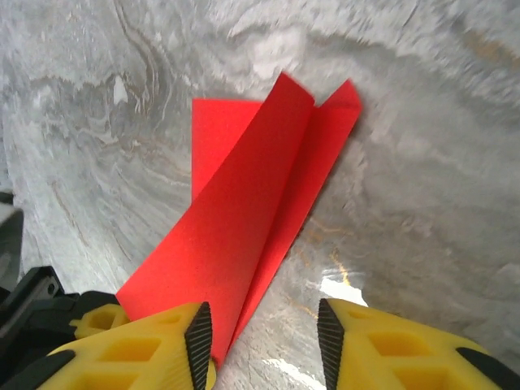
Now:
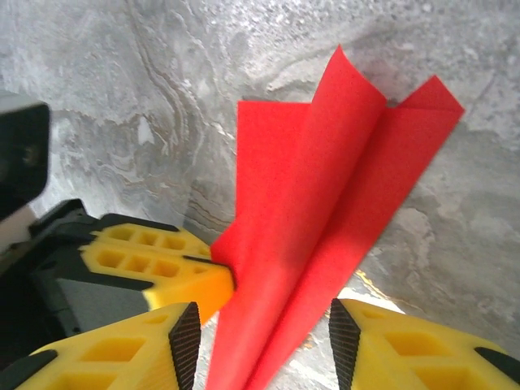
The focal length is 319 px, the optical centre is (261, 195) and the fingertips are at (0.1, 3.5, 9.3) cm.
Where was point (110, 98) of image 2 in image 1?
[88, 60]
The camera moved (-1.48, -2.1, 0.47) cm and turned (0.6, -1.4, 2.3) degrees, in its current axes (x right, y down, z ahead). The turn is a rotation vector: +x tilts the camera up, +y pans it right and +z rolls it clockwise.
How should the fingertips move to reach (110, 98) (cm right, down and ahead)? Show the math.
In image 1: (88, 60)
Lens distortion: small
With the camera's turn undone = (88, 60) rotated by (-0.6, 1.4, -2.3) degrees = (94, 72)
Shift in y = 72 - 98 = -26 px
Pixels from centre = 72 - 195 = -123 px
Depth = (focal length * move down - pixels from centre * move ahead) / shift = (319 * (-2.1) - (-123) * 0.47) / (-26) = (-669.9 - (-57.81)) / (-26) = -612.09 / (-26) = 23.5 cm
Right of the camera ~ -11.3 cm
Down from the camera ~ -7.2 cm
From the fingertips = (right, down, depth) - fingertips = (-11.3, -7.2, 23.5) - (0.1, 3.5, 9.3) = (-11.4, -10.7, 14.2) cm
Between the fingers? no
